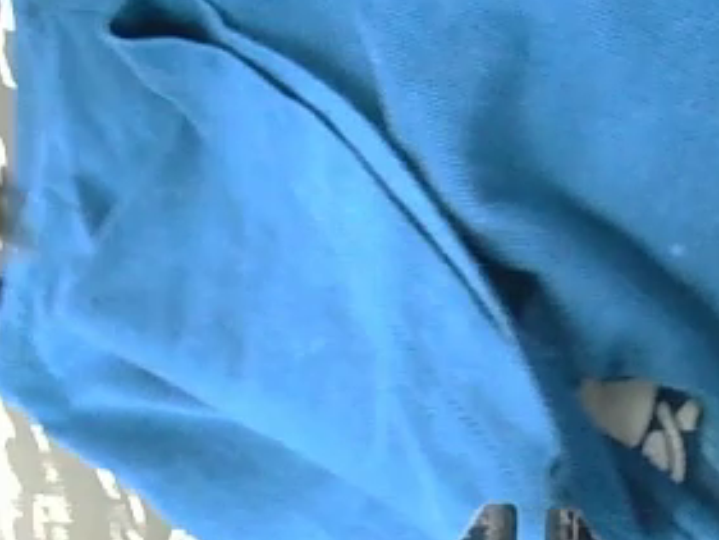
[INFO] the point at column 188, row 116 range from camera: 24.8 centimetres
[INFO] distance from camera to the point at column 635, row 415: 18.1 centimetres
[INFO] range offset the point at column 610, row 515 behind the point at column 658, row 65: 2.3 centimetres
[INFO] distance between the point at column 610, row 515 and the point at column 543, row 364: 3.0 centimetres
[INFO] the point at column 37, row 208 camera range: 33.3 centimetres
[INFO] the point at column 257, row 8 or the point at column 543, row 364 in front: the point at column 543, row 364
[INFO] 3D dist the point at column 635, row 415 to the point at column 257, row 8: 11.0 centimetres
